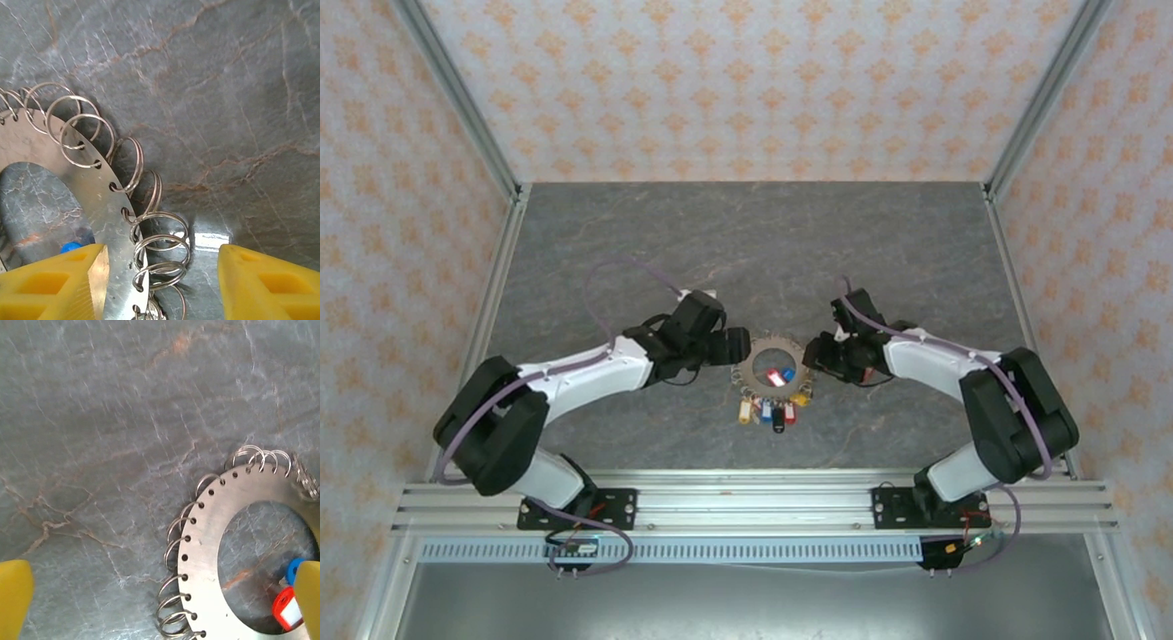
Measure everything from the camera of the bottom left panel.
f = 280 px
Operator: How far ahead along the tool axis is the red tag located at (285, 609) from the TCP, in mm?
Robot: 50 mm
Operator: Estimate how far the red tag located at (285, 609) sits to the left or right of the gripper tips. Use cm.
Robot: Right: 7.7 cm
